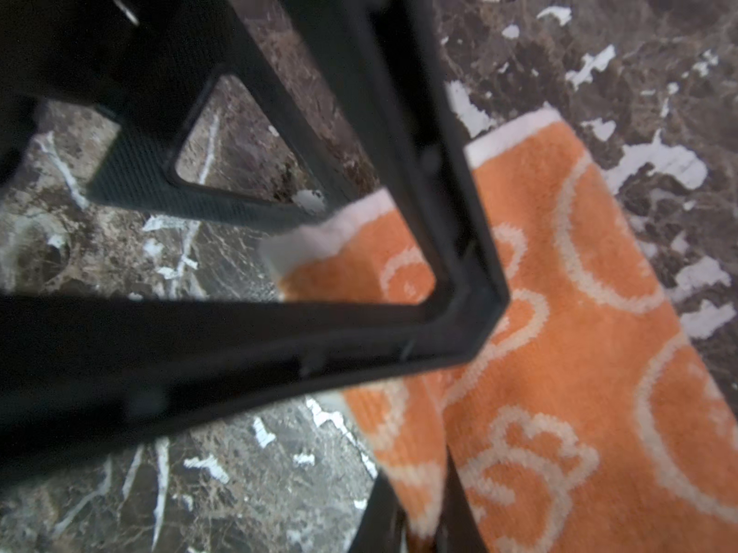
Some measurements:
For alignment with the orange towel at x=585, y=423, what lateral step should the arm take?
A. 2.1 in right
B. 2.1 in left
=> A.
